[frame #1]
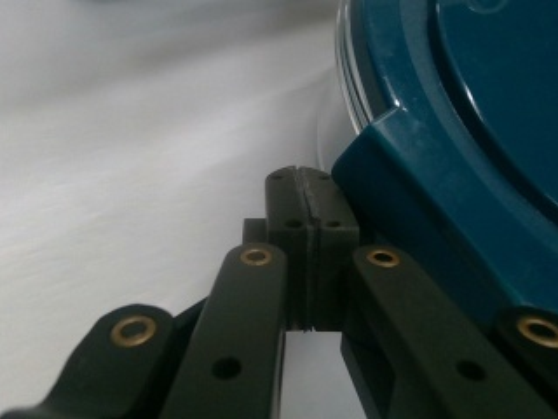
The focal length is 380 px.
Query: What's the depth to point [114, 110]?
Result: The depth of point [114, 110] is 0.130 metres.
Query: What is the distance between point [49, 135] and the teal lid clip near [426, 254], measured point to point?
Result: The teal lid clip near [426, 254] lies at a distance from point [49, 135] of about 0.119 metres.
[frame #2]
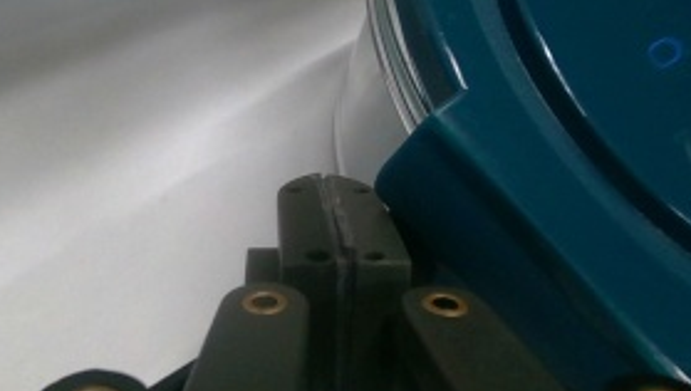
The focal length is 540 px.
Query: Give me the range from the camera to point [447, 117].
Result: The camera sees point [447, 117] at a depth of 0.084 metres.
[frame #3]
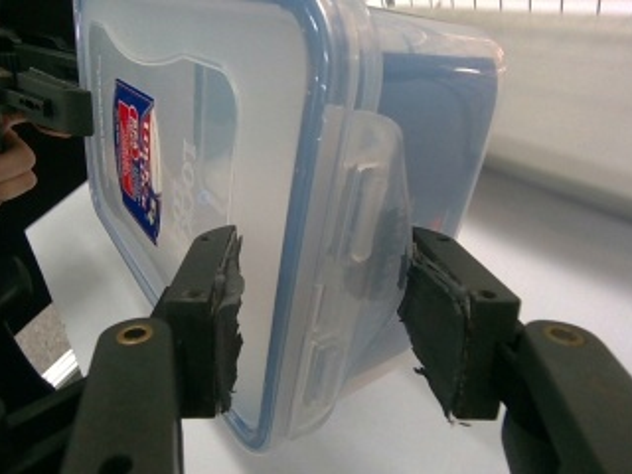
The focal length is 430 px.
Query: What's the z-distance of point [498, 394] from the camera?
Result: Relative to the camera, point [498, 394] sits at a depth of 0.079 metres.
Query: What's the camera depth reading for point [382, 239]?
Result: Point [382, 239] is at a depth of 0.106 metres.
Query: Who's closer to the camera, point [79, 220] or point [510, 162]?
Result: Between point [79, 220] and point [510, 162], the one closer to the camera is point [510, 162].
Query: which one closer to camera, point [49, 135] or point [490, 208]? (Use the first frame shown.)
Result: Weighing point [49, 135] against point [490, 208] for camera distance, the nearer is point [490, 208].
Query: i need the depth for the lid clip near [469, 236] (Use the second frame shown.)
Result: The camera is separated from the lid clip near [469, 236] by 0.089 metres.
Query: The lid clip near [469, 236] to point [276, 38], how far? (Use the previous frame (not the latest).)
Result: A straight line from the lid clip near [469, 236] to point [276, 38] would be 0.105 metres long.
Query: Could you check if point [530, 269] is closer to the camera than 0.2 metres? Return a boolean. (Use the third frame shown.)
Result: false
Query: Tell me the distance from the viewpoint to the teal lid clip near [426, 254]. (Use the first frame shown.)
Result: Along the camera's viewing axis, the teal lid clip near [426, 254] is 0.085 metres out.
